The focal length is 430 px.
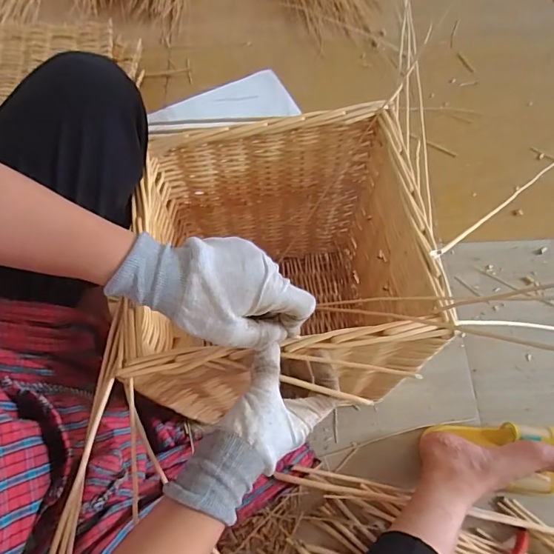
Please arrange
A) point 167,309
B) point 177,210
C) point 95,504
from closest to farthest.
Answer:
point 167,309 → point 95,504 → point 177,210

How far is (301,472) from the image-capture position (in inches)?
26.78

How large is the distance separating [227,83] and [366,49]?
1.183ft

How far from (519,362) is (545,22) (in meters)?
0.931

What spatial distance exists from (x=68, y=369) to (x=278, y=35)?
3.300 feet

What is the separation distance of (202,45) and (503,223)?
2.819 feet

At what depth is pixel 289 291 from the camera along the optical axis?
35.2cm

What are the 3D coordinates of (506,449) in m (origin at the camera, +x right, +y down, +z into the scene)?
(0.341, 0.256, 0.644)

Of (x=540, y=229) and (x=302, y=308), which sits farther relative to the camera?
(x=540, y=229)

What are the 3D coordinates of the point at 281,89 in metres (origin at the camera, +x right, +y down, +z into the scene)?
(0.010, -0.457, 1.059)

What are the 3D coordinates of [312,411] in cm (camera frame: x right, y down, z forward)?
(3.2, 12.2, 39.2)

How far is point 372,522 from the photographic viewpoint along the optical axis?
66.6 centimetres

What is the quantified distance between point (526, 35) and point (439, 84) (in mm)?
310

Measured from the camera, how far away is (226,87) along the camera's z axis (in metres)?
1.059

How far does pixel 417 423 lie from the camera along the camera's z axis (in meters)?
0.736

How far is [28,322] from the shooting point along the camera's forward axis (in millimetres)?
421

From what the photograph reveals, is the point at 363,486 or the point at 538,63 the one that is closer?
the point at 363,486

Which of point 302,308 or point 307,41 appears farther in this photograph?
point 307,41

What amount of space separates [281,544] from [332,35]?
3.656ft

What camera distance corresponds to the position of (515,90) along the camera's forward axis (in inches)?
40.22

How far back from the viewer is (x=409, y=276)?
502mm

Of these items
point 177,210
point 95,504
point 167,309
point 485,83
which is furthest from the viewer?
point 485,83

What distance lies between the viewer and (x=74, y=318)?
466mm
